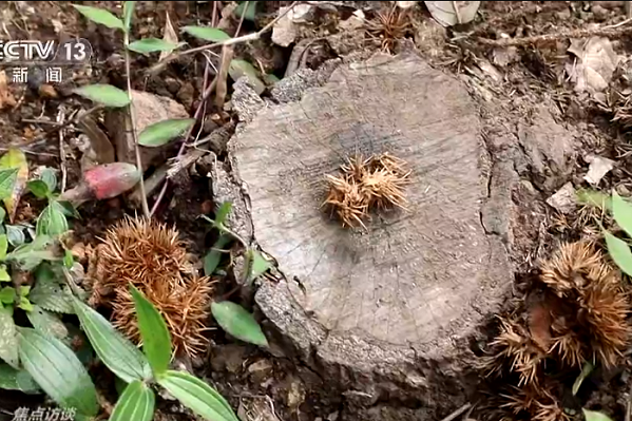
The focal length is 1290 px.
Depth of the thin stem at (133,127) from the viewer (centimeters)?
74.3 centimeters
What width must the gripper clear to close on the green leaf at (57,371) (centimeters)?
2.4 centimeters
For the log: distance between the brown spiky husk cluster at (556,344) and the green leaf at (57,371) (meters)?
0.252 meters
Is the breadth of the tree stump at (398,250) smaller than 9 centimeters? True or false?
false
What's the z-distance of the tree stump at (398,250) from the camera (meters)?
0.680 meters
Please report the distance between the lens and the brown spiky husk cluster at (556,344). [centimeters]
65.1 centimeters
